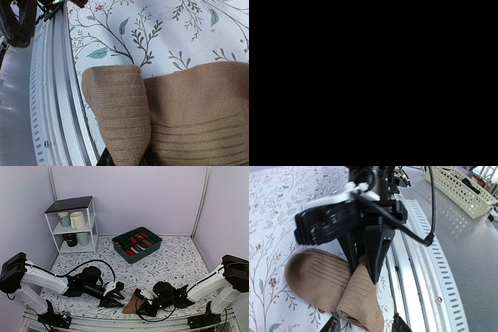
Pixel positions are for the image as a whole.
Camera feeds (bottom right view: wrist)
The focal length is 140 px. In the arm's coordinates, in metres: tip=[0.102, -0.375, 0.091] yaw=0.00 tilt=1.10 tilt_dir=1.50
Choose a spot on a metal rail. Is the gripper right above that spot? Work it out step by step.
Metal rail: pixel (422, 265)
Where the gripper would land: (357, 331)
Gap right in the image: about 0.113 m
Gap up in the image: about 0.106 m
Image right, in the arm's axes = (cos(yaw), sin(yaw)) = (cos(0.00), sin(0.00)) = (1.000, 0.000)
Image up, in the arm's axes = (-sin(yaw), cos(yaw)) = (0.000, 1.000)
Move = gap right * image right + gap up * image up = 0.113 * (1.000, 0.000) + 0.106 * (0.000, 1.000) = (0.113, 0.106) m
Goal = tip + move = (0.102, -0.375) + (0.113, 0.106) = (0.215, -0.269) m
Distance to move = sqrt(0.113^2 + 0.106^2) = 0.155 m
Lined up (within 0.02 m)? 0.155 >= 0.02, so no
